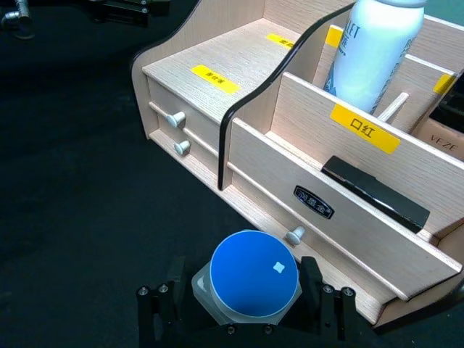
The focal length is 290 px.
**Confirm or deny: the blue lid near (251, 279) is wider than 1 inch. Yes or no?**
Yes

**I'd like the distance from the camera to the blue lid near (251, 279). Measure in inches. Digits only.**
6.7

